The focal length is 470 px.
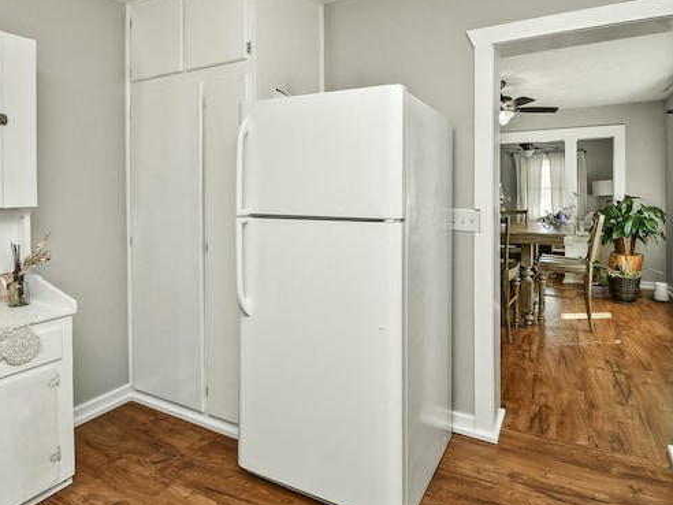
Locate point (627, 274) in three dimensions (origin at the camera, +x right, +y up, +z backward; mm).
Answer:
(3426, -256, -5462)

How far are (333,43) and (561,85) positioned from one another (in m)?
3.38

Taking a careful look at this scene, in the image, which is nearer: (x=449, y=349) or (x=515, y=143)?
(x=449, y=349)

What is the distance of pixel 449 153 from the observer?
2.34 m

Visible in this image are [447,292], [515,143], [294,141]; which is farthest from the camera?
[515,143]

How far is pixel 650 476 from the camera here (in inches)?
82.5

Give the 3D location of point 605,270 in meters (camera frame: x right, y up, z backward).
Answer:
(3.30, -0.22, -5.69)

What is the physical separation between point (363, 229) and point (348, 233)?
7 cm

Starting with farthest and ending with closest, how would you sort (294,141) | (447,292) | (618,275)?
1. (618,275)
2. (447,292)
3. (294,141)

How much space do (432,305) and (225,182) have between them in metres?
1.25

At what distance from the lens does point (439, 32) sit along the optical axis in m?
2.42

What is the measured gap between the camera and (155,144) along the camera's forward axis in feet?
8.93

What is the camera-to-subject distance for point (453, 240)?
2.45 metres

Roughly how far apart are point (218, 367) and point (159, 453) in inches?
19.2

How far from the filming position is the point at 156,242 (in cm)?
278

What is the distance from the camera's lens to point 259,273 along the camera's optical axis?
200cm

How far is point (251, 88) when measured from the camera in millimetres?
2337

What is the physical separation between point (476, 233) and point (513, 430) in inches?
43.3

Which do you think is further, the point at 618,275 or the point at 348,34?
the point at 618,275

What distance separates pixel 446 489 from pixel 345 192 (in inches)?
53.7

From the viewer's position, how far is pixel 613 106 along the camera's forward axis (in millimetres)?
6113

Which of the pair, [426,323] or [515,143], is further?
[515,143]

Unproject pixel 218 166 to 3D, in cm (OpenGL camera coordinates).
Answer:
(-63, 46, -249)
